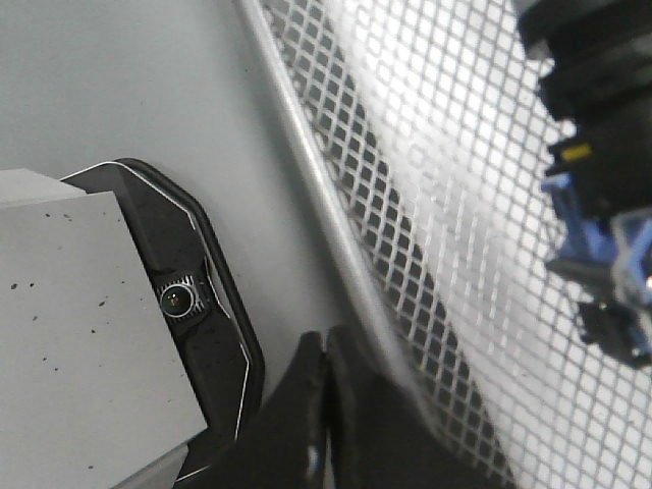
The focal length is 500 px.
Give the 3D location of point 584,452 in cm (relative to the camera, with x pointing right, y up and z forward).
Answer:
(9.9, -8.3, 19.1)

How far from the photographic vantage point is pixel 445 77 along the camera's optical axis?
0.200 metres

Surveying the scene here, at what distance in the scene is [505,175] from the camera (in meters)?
0.198

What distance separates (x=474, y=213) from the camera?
0.197m

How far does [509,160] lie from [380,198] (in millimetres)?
52

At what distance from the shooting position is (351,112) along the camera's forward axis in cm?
20.1

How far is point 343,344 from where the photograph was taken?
0.340ft

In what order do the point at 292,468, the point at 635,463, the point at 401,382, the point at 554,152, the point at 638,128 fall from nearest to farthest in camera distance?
the point at 292,468 < the point at 638,128 < the point at 554,152 < the point at 401,382 < the point at 635,463

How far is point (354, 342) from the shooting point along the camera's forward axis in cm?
10.7

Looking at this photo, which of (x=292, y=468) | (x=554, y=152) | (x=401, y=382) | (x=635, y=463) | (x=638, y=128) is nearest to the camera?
(x=292, y=468)

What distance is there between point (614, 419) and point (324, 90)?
169 millimetres

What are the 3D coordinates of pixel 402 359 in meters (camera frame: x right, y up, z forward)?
(0.026, -0.041, 0.162)

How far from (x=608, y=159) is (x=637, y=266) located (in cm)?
2.4

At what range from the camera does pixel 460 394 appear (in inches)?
7.76

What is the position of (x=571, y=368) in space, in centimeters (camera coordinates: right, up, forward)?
(9.5, -5.2, 19.3)

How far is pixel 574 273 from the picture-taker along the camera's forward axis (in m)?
0.120

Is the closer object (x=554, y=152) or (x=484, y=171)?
(x=554, y=152)

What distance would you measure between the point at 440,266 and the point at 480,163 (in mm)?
43

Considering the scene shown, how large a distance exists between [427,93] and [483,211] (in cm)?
5.2

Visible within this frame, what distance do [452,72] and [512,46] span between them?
0.085 feet

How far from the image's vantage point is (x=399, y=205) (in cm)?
19.9

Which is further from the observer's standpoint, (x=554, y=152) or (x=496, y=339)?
(x=496, y=339)
